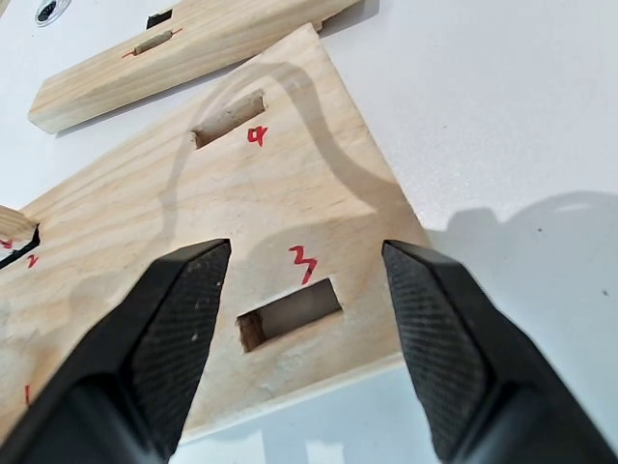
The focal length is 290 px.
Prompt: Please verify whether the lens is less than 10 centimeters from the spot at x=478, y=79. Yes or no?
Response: no

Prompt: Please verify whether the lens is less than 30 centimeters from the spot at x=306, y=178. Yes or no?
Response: yes

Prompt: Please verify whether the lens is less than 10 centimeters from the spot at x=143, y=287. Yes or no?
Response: yes

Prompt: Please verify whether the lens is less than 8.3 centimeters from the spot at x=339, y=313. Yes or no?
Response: no

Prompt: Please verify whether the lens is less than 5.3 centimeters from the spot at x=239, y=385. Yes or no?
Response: no

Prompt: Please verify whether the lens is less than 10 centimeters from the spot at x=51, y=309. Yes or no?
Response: no

